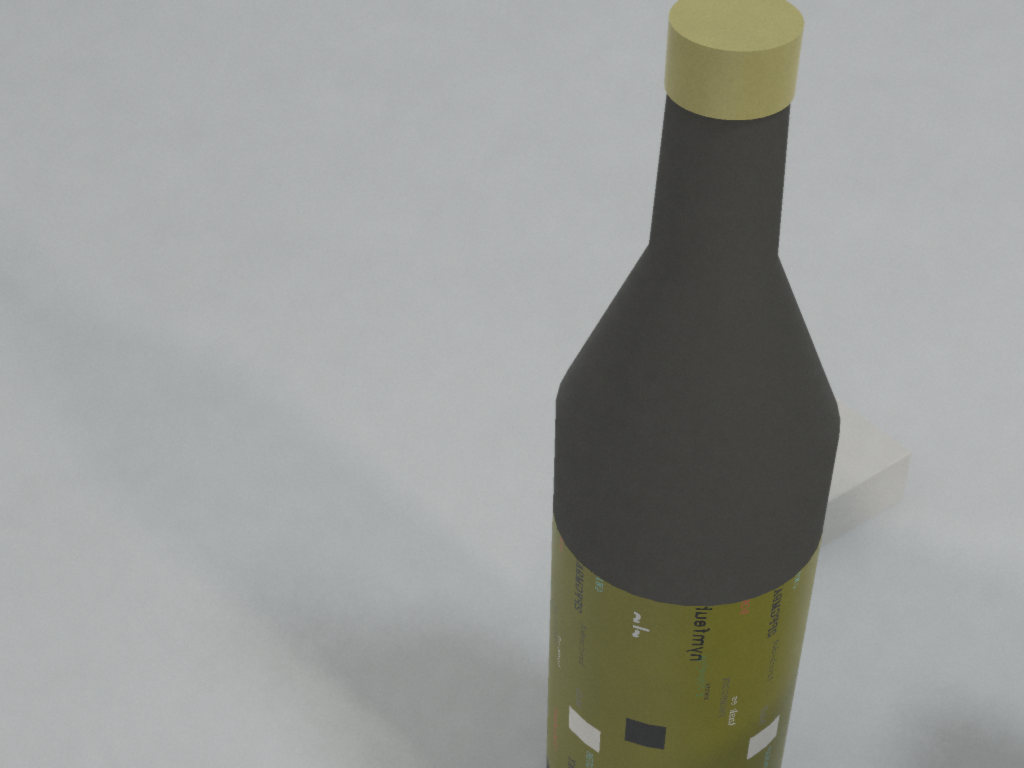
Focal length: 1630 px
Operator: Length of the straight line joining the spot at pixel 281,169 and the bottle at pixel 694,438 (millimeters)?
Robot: About 512 millimetres
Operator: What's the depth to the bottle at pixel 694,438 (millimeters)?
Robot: About 401 millimetres
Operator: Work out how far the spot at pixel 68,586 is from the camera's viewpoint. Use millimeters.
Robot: About 637 millimetres
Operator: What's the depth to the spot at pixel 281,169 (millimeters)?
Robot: About 867 millimetres
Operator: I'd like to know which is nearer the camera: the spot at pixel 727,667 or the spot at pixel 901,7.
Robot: The spot at pixel 727,667
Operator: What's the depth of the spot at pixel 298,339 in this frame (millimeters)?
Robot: About 756 millimetres
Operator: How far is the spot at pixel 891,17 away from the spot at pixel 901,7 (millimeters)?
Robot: About 16 millimetres
